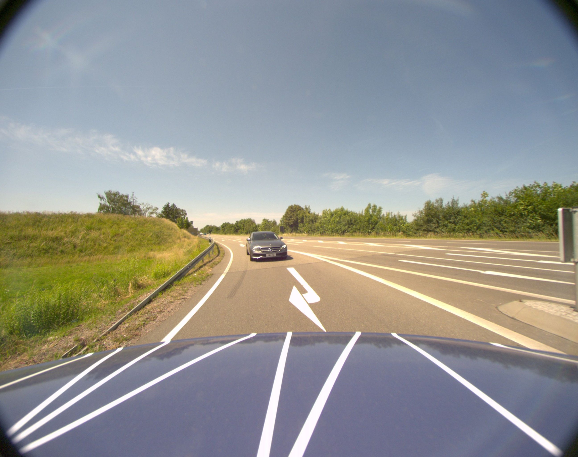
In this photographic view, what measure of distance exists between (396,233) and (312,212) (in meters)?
32.0

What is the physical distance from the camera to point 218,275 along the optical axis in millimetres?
7681

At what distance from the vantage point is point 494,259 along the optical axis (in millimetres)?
8871

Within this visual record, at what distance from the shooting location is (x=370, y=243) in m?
20.1

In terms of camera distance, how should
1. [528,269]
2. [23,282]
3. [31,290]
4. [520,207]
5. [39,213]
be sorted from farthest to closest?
[39,213] → [520,207] → [23,282] → [31,290] → [528,269]

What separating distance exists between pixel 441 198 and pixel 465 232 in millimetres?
5099

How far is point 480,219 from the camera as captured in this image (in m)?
20.6

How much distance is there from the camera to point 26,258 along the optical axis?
76.5ft

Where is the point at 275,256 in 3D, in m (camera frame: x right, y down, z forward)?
(-0.68, 1.23, 9.63)

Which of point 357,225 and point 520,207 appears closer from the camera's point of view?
point 520,207

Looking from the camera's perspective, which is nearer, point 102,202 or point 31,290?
point 31,290

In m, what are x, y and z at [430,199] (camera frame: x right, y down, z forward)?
(17.98, -4.07, 26.09)

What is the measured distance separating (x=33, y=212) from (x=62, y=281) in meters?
26.4

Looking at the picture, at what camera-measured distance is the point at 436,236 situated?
929 inches

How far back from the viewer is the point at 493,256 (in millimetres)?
9562

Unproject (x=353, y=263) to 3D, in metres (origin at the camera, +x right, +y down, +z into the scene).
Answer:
(2.85, 1.45, 9.12)

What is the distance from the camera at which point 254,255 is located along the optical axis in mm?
9535

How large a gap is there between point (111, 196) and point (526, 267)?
100385 millimetres

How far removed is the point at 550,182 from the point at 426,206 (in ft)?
31.3

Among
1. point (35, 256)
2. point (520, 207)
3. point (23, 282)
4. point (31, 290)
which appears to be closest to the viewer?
point (31, 290)

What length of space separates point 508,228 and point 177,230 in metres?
57.1

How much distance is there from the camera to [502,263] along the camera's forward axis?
8.02m

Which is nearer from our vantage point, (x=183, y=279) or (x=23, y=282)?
(x=183, y=279)
